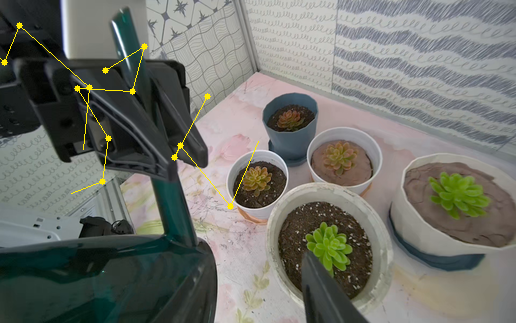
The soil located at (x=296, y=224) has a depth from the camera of 12.1 in.
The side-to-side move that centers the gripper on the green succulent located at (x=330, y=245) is 4.1 in to the right.
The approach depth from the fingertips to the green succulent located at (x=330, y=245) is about 4.5 in.
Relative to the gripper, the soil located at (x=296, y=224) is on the right.
